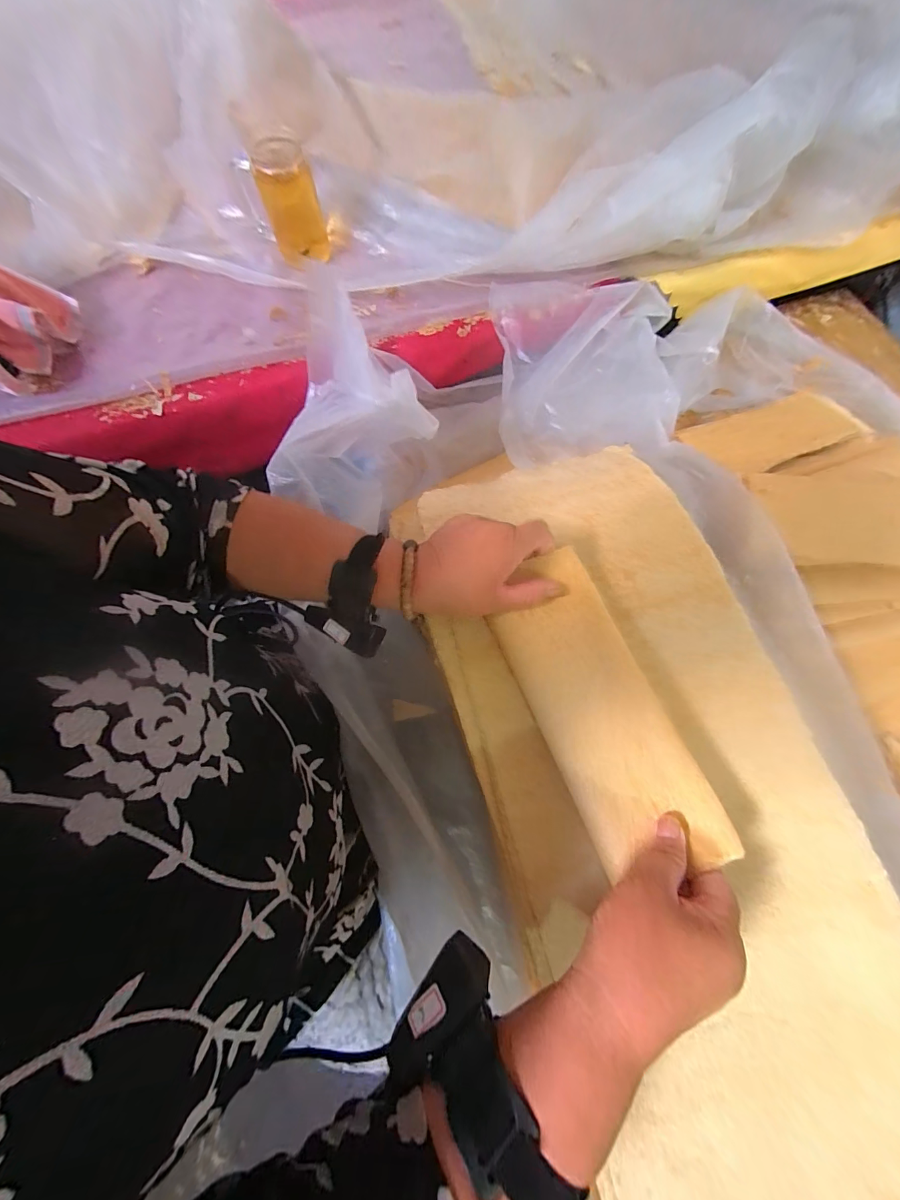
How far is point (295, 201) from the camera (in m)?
0.536
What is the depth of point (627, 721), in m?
0.308
